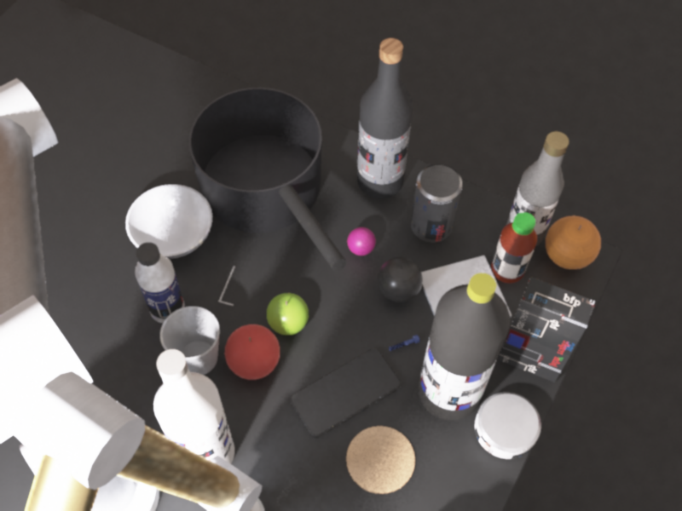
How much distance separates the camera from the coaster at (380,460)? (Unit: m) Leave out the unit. 1.16
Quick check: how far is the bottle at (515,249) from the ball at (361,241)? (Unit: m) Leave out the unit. 0.23
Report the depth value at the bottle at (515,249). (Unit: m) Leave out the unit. 1.23
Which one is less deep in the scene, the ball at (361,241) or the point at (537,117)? ball at (361,241)
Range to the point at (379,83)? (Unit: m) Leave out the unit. 1.20
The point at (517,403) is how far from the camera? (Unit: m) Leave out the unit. 1.18
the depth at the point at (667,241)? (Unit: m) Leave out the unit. 2.45
